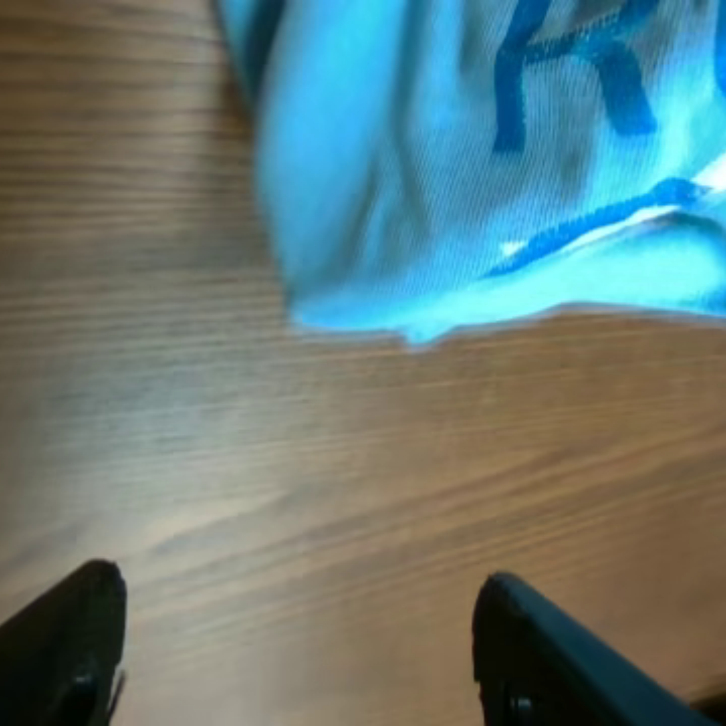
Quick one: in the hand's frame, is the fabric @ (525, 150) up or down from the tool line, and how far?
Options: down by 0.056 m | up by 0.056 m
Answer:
up by 0.056 m
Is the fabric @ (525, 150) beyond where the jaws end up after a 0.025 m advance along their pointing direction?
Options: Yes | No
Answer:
Yes
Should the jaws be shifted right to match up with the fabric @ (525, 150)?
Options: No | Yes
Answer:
Yes
